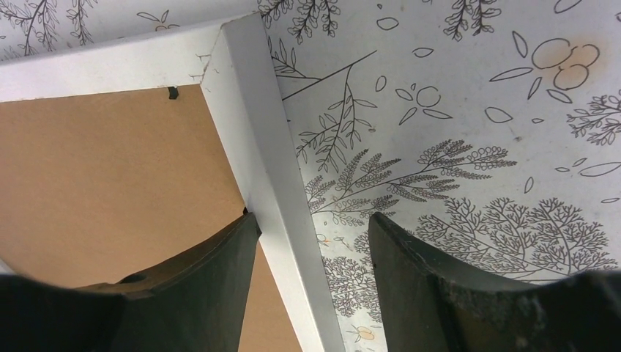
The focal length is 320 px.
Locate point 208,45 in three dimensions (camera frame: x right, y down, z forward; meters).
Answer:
(-0.035, -0.045, 0.106)

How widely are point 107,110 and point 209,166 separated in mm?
60

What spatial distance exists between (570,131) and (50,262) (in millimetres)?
419

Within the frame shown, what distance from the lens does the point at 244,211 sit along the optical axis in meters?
0.154

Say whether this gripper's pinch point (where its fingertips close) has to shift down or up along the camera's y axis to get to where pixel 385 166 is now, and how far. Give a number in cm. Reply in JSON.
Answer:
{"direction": "up", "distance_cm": 2.4}

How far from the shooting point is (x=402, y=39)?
10.6cm

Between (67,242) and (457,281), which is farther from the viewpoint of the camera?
(67,242)

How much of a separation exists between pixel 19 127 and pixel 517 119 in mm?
268

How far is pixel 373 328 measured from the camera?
21.2cm

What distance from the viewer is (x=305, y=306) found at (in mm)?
181

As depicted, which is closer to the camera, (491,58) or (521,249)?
(491,58)

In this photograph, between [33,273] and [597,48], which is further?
[33,273]

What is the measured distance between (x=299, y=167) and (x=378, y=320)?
119 mm

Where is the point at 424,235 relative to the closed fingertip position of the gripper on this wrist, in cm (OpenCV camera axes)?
(5.4, 0.8, 0.1)

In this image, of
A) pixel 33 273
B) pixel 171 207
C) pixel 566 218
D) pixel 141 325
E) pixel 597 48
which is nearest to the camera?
pixel 141 325

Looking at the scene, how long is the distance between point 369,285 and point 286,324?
6.8cm

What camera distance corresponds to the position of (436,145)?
12.3cm

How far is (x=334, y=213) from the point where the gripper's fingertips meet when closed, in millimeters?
18

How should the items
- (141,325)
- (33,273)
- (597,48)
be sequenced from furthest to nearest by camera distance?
(33,273) → (597,48) → (141,325)

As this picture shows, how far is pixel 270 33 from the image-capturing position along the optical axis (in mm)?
121

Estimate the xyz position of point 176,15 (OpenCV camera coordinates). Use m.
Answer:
(-0.057, -0.069, 0.131)

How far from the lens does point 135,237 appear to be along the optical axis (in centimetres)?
22.0

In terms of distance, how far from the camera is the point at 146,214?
19.7 cm

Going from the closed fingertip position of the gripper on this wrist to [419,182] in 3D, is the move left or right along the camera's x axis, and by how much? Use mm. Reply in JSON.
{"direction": "right", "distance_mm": 46}

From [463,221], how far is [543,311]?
105mm

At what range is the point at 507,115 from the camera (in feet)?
0.353

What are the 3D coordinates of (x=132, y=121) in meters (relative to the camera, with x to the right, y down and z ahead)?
(-0.089, -0.029, 0.155)
